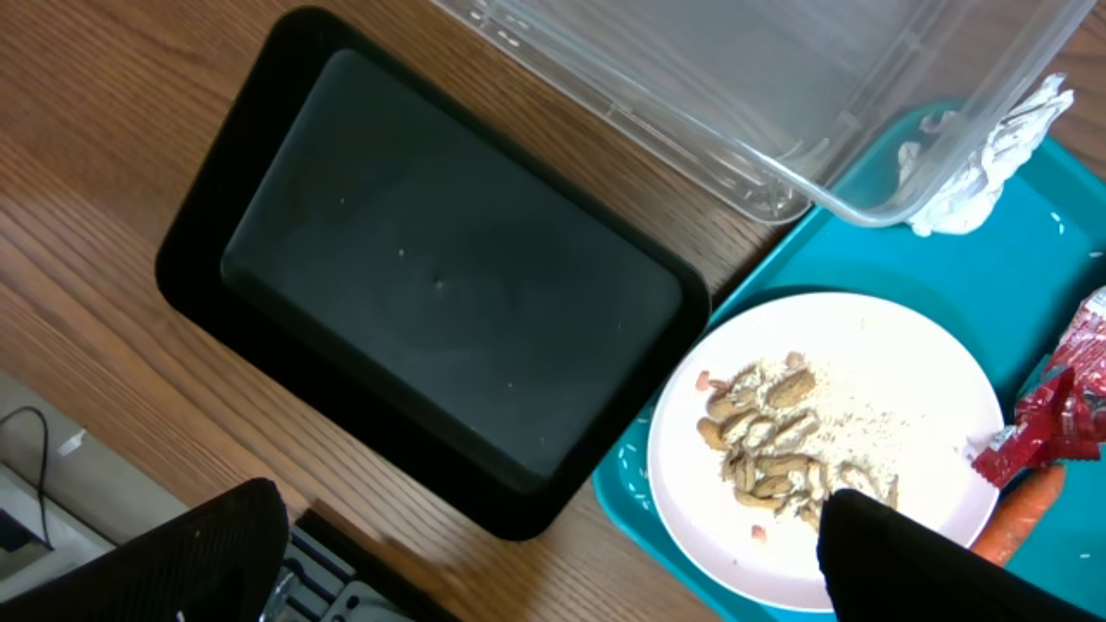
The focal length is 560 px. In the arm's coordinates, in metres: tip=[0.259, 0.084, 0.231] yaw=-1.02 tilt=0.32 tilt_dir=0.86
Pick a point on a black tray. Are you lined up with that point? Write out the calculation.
Black tray: pixel (386, 256)
Where the gripper would land: (595, 309)
Error right in the image ≈ -0.125 m
Error up in the image ≈ 0.029 m
Image right, in the arm's axes = (cos(yaw), sin(yaw)) = (cos(-1.02), sin(-1.02)) = (0.523, -0.852)
Image up, in the arm's axes = (-sin(yaw), cos(yaw)) = (0.852, 0.523)
Move = error right × image right + error up × image up = -0.125 × (0.523, -0.852) + 0.029 × (0.852, 0.523) = (-0.041, 0.122) m
Goal = tip + move = (0.259, 0.084) + (-0.041, 0.122) = (0.218, 0.206) m
Distance to move = √((-0.041)² + 0.122²) = 0.129 m
Lined up (within 0.02 m)? 0.129 ≥ 0.02, so no
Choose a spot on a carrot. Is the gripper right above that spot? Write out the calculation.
Carrot: pixel (1023, 508)
Where the gripper would land: (595, 309)
Error right in the image ≈ 0.234 m
Error up in the image ≈ -0.102 m
Image right, in the arm's axes = (cos(yaw), sin(yaw)) = (cos(-1.02), sin(-1.02)) = (0.523, -0.852)
Image up, in the arm's axes = (-sin(yaw), cos(yaw)) = (0.852, 0.523)
Move = error right × image right + error up × image up = 0.234 × (0.523, -0.852) + (-0.102) × (0.852, 0.523) = (0.035, -0.253) m
Goal = tip + move = (0.259, 0.084) + (0.035, -0.253) = (0.294, -0.169) m
Distance to move = √(0.035² + (-0.253)²) = 0.255 m
Lined up (within 0.02 m)? 0.255 ≥ 0.02, so no
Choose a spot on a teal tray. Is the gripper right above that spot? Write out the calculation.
Teal tray: pixel (999, 282)
Where the gripper would land: (595, 309)
Error right in the image ≈ 0.218 m
Error up in the image ≈ 0.020 m
Image right, in the arm's axes = (cos(yaw), sin(yaw)) = (cos(-1.02), sin(-1.02)) = (0.523, -0.852)
Image up, in the arm's axes = (-sin(yaw), cos(yaw)) = (0.852, 0.523)
Move = error right × image right + error up × image up = 0.218 × (0.523, -0.852) + 0.020 × (0.852, 0.523) = (0.131, -0.175) m
Goal = tip + move = (0.259, 0.084) + (0.131, -0.175) = (0.390, -0.091) m
Distance to move = √(0.131² + (-0.175)²) = 0.219 m
Lined up (within 0.02 m)? 0.219 ≥ 0.02, so no
